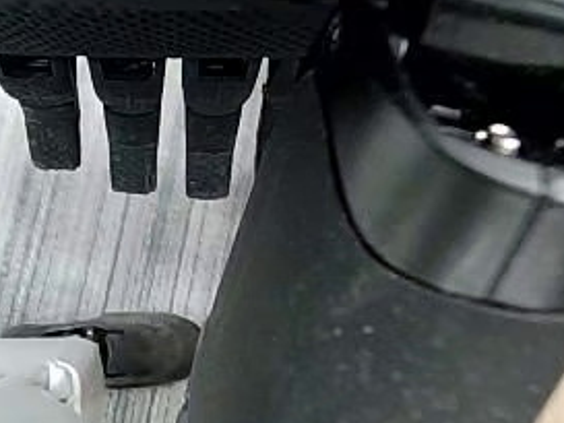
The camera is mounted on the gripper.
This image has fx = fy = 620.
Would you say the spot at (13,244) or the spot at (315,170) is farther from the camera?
spot at (13,244)
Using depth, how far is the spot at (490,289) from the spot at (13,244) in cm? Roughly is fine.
54
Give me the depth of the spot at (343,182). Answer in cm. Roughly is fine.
6
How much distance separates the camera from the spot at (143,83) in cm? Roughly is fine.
14
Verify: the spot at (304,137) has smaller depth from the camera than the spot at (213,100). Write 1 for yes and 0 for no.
1
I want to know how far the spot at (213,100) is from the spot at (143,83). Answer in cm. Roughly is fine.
2
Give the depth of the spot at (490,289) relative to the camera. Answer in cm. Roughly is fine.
6
